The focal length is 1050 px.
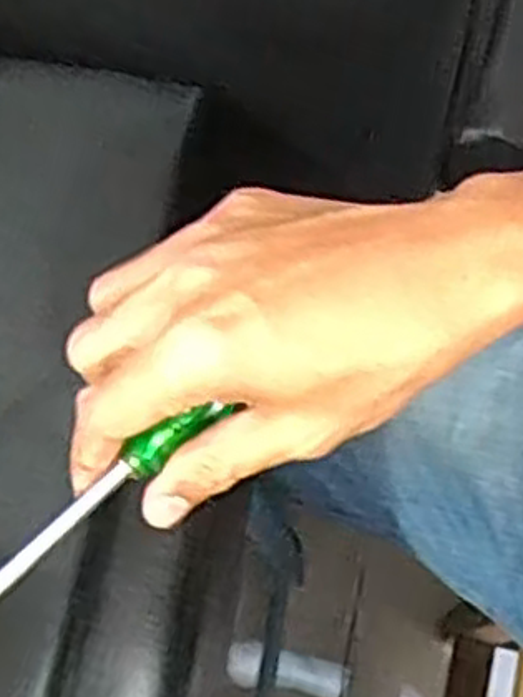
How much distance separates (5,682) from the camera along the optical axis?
1.517 ft

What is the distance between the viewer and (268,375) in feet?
1.070

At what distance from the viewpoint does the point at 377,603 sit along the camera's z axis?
109.2 cm

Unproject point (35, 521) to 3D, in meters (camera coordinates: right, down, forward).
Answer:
(-0.098, 0.075, 0.467)

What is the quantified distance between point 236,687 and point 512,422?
0.594 m

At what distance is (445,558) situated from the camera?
60.3 centimetres

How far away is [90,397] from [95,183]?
179 mm

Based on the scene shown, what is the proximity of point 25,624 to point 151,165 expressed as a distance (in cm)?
21.6

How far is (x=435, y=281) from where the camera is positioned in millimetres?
326

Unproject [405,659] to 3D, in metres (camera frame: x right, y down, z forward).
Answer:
(0.145, 0.310, 1.084)

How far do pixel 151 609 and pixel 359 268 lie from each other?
0.806ft

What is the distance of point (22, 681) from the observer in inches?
18.30

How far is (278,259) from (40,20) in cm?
27.7

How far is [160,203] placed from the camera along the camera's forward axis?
1.636ft

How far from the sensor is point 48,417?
1.557 feet

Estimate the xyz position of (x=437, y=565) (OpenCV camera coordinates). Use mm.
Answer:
(100, 122, 610)

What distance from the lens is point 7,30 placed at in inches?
21.55
